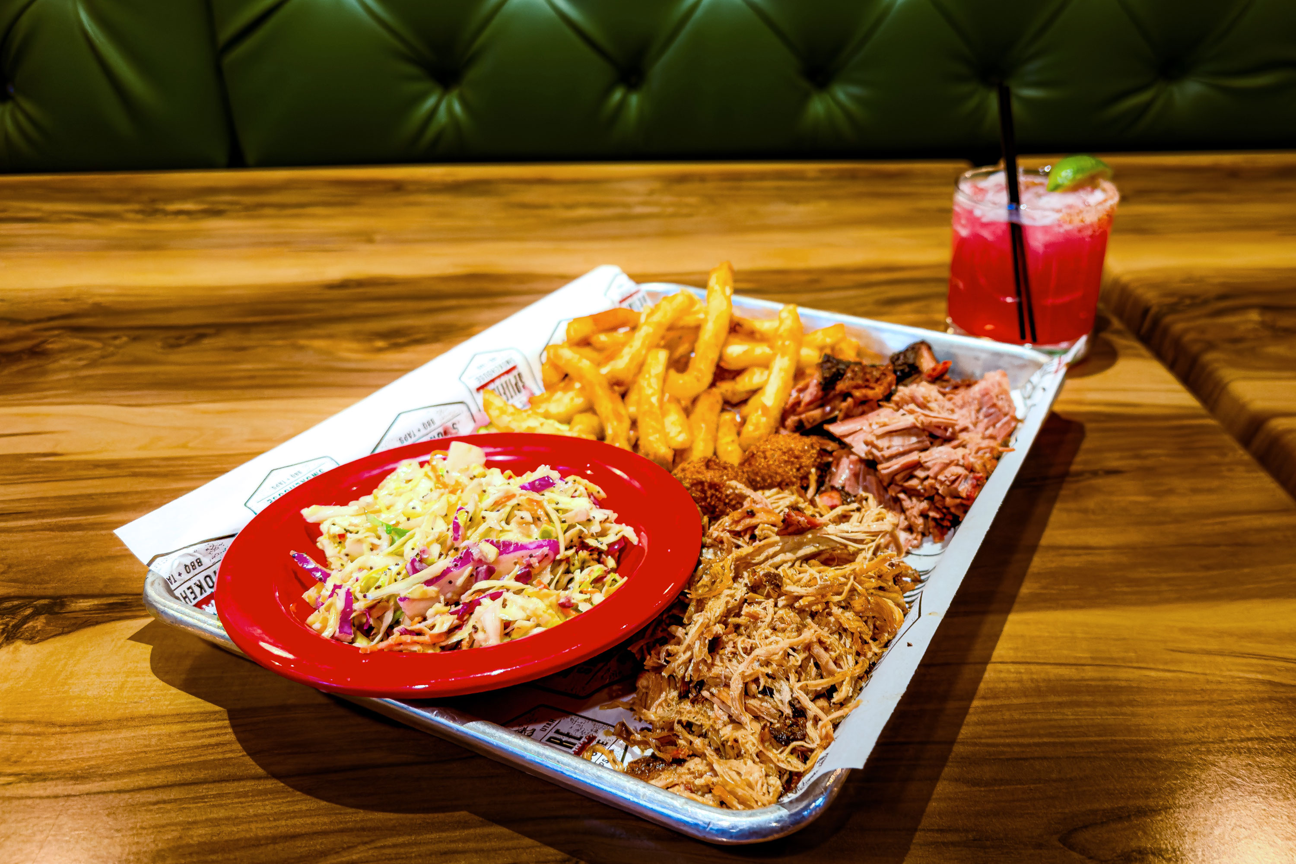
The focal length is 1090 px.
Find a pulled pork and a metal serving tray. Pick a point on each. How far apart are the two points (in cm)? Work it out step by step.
Pulled pork: pixel (767, 648), depth ≈ 38.6 cm
Metal serving tray: pixel (876, 702), depth ≈ 34.7 cm
Difference in the image plane ≈ 3.2 cm
Depth difference = 38.6 - 34.7 = 3.9 cm
Straight-line distance = sqrt(difference in the image plane^2 + depth difference^2) = sqrt(3.2^2 + 3.9^2) = 5.0 cm
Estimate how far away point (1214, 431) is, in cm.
54.2
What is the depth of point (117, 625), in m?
0.44
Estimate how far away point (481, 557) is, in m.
0.42
